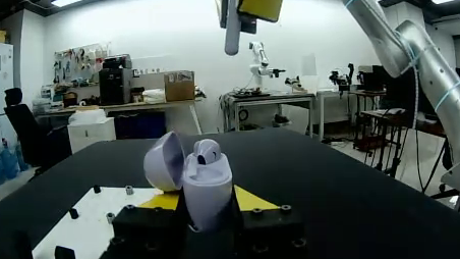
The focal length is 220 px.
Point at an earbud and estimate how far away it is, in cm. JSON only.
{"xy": [207, 148], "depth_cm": 11.2}
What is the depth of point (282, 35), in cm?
308.0
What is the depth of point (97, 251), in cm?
16.4
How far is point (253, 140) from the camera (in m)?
0.60
